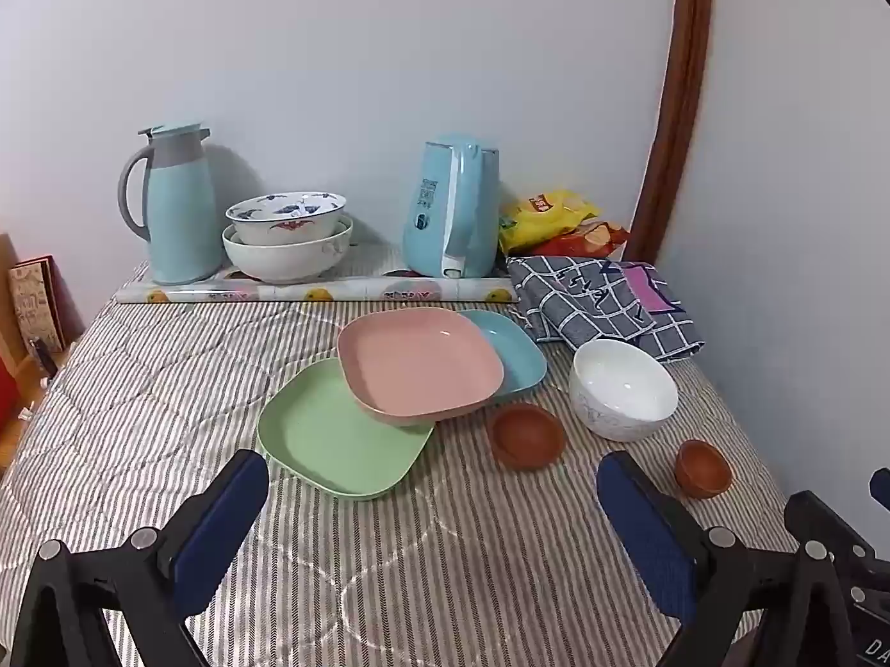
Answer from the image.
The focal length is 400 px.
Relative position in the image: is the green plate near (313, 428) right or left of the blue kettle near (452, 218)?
left
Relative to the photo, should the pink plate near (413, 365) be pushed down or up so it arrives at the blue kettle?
up
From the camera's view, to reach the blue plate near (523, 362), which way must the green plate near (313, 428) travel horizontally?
right
